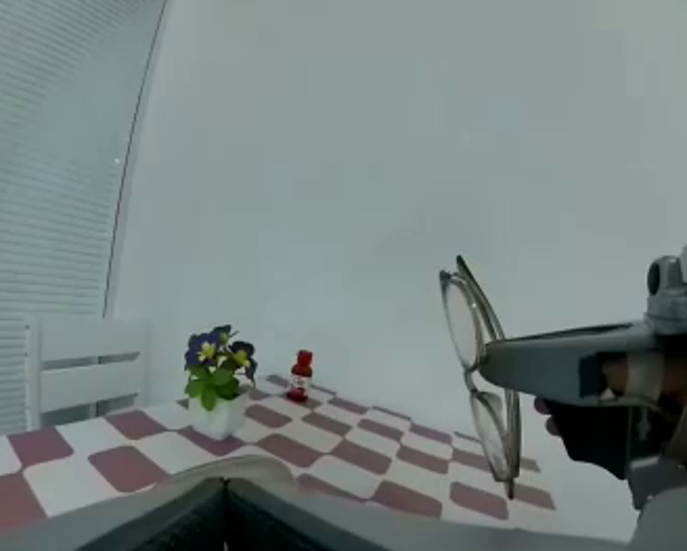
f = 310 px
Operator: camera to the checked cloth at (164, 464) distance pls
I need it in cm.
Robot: 27.2 centimeters.
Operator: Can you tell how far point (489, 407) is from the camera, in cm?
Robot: 18.7 centimeters.
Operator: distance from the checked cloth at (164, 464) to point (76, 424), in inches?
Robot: 5.7 inches.
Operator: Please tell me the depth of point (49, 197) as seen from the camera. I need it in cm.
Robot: 51.3 centimeters.
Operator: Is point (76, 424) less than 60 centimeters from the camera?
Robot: Yes.
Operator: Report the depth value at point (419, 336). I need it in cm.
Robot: 70.6 centimeters.
